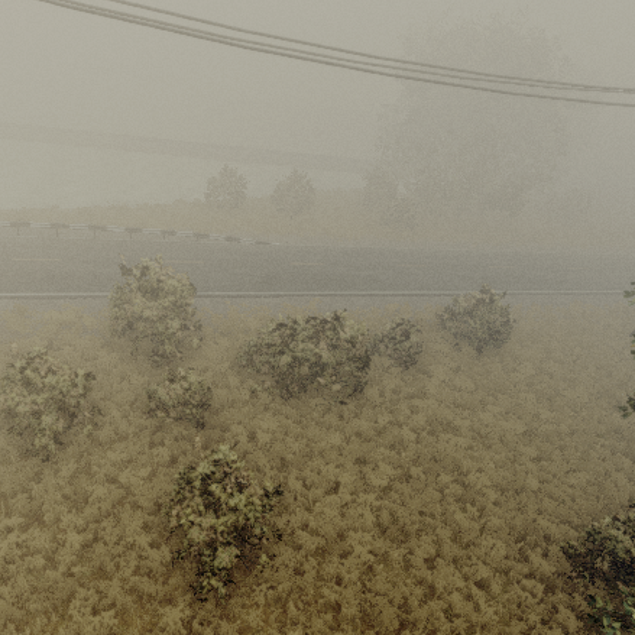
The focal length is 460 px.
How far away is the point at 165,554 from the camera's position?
10.3 metres

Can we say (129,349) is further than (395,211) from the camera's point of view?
No

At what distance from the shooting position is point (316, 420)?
1614 centimetres

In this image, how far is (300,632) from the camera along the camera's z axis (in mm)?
9306

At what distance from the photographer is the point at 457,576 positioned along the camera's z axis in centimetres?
1123

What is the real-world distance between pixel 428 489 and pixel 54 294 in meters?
17.3

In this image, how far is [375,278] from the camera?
28.4 metres

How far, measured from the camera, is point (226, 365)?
17308 mm

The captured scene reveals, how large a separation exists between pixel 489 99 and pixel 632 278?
17.3m

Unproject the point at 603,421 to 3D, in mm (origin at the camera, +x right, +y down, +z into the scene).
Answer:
(11143, 4181, 19347)

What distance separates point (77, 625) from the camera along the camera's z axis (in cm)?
847

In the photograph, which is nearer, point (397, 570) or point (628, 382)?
point (397, 570)

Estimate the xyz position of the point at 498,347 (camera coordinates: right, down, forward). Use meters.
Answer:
(8.28, 1.50, 22.59)

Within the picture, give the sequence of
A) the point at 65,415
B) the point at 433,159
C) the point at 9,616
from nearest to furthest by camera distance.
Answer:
the point at 9,616
the point at 65,415
the point at 433,159

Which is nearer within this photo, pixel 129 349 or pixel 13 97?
pixel 129 349

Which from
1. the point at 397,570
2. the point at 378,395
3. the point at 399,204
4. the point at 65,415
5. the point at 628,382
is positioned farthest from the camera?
the point at 399,204

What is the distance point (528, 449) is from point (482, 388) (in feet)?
10.9

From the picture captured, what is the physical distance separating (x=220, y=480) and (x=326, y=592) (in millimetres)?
3697

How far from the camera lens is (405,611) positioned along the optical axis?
10.8 m

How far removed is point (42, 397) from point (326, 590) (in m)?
8.71

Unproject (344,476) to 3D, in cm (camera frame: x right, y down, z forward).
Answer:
(76, 464, 1330)

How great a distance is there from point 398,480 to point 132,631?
8.66 metres
